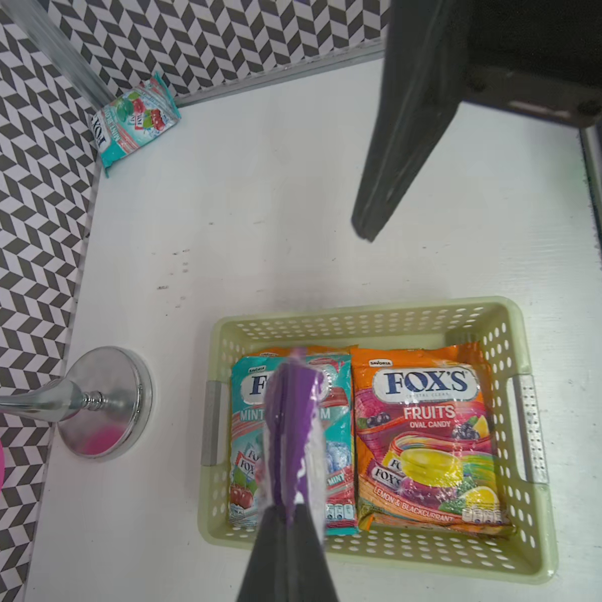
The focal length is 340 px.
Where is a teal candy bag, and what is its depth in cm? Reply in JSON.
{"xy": [139, 116], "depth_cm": 54.1}
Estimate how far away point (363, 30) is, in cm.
51.3
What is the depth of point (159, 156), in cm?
55.2
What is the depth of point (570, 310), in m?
0.344
